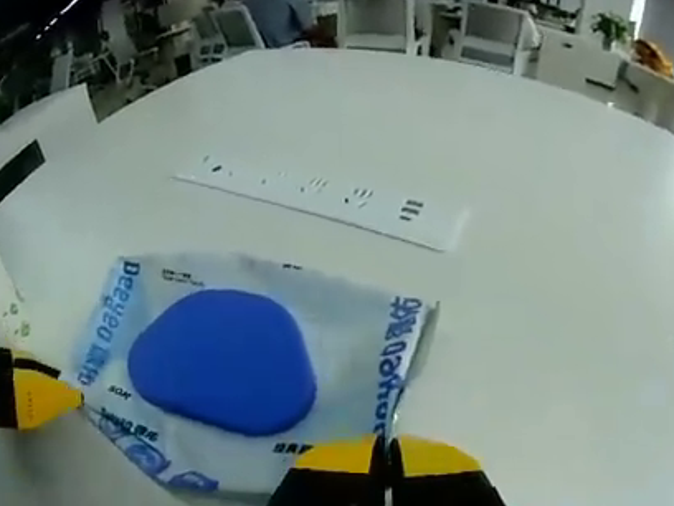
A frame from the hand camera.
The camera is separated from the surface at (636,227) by 24.0 cm.
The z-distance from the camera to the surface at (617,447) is 11.5 cm.
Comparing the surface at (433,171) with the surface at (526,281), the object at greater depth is the surface at (433,171).
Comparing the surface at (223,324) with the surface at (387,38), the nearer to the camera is the surface at (223,324).
